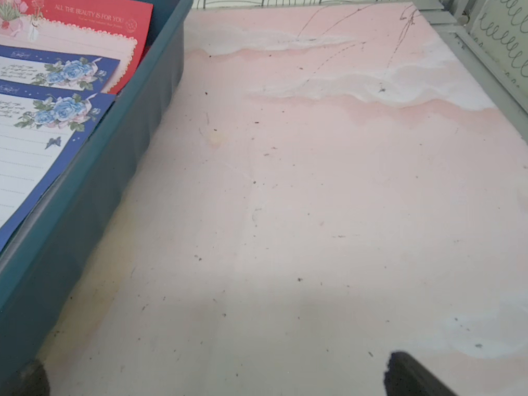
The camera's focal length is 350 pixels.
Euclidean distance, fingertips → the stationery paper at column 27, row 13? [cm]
33

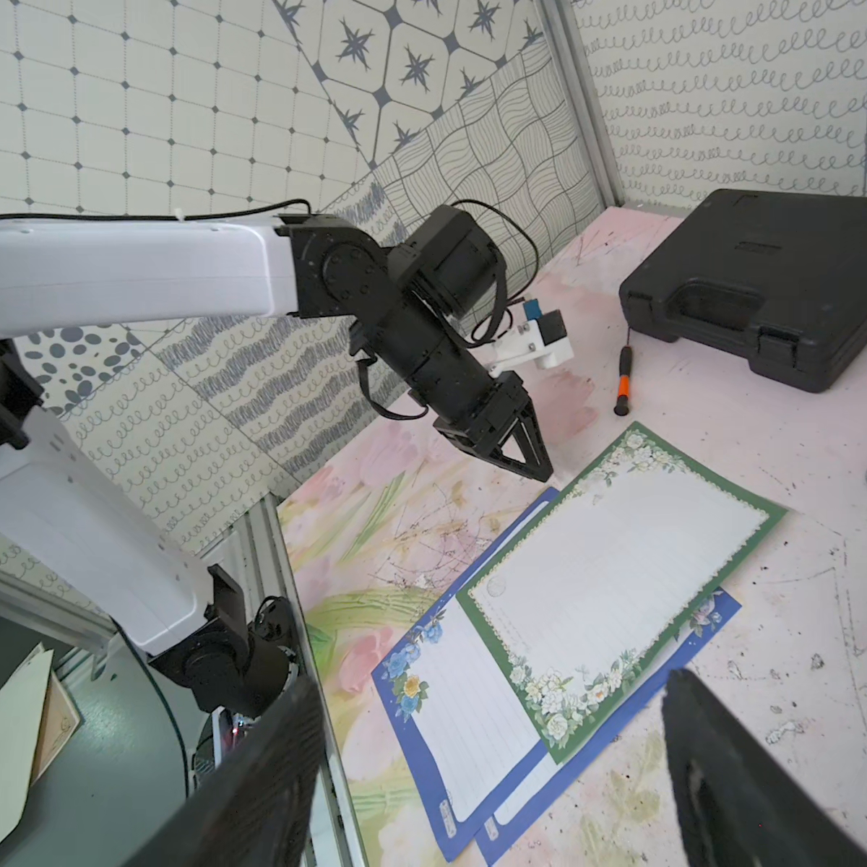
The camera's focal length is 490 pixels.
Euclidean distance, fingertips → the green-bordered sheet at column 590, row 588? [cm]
35

